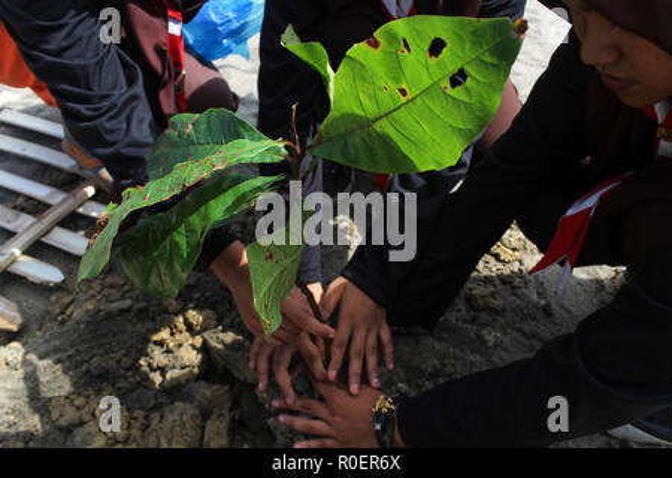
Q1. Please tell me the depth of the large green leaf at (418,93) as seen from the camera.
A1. About 76.1 cm.

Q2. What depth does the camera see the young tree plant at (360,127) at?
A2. About 79.5 cm.

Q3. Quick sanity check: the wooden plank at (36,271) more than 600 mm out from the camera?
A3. Yes.

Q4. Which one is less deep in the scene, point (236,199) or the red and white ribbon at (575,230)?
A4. Point (236,199).

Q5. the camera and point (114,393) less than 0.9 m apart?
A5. No.

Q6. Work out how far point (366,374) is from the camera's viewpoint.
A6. About 122.8 cm.

